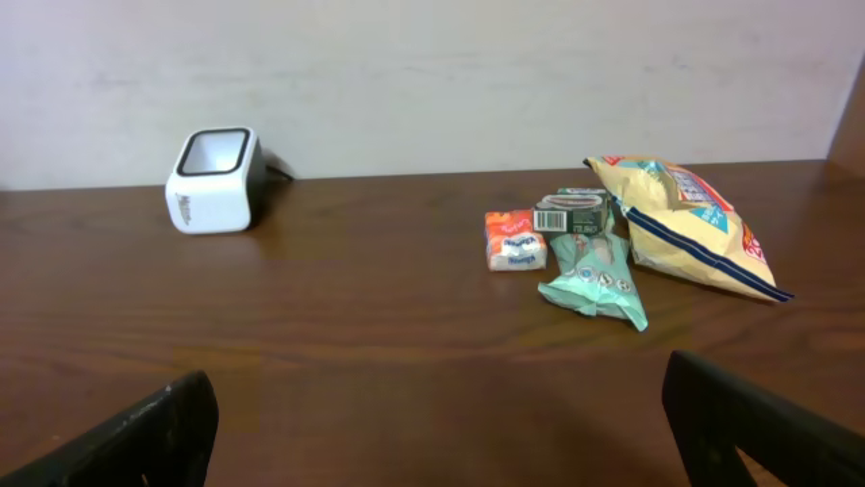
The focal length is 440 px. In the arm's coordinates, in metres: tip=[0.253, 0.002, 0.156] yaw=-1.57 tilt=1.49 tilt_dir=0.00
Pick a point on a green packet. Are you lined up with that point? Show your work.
Green packet: at (592, 290)
Where the gripper would land, going straight down: below the image
Error right in the image ≈ 0.121 m
Error up in the image ≈ 0.212 m
Image right, in the arm's axes = (cos(yaw), sin(yaw)) = (cos(-1.57), sin(-1.57)) = (0.001, -1.000)
Image up, in the arm's axes = (-sin(yaw), cos(yaw)) = (1.000, 0.001)
Move = error right · image right + error up · image up = 0.121 · (0.001, -1.000) + 0.212 · (1.000, 0.001) = (0.212, -0.121) m
New position = tip + move = (0.253, 0.002) + (0.212, -0.121) = (0.465, -0.119) m
Length of the move = √(0.212² + (-0.121)²) = 0.244 m
Lined up (within 0.02 m)? 0.244 ≥ 0.02, so no
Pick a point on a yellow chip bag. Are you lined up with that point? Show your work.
Yellow chip bag: at (695, 242)
Where the gripper would land, going straight down: below the image
Error right in the image ≈ 0.208 m
Error up in the image ≈ 0.239 m
Image right, in the arm's axes = (cos(yaw), sin(yaw)) = (cos(-1.57), sin(-1.57)) = (0.001, -1.000)
Image up, in the arm's axes = (-sin(yaw), cos(yaw)) = (1.000, 0.001)
Move = error right · image right + error up · image up = 0.208 · (0.001, -1.000) + 0.239 · (1.000, 0.001) = (0.239, -0.208) m
New position = tip + move = (0.253, 0.002) + (0.239, -0.208) = (0.492, -0.206) m
Length of the move = √(0.239² + (-0.208)²) = 0.317 m
Lined up (within 0.02 m)? 0.317 ≥ 0.02, so no
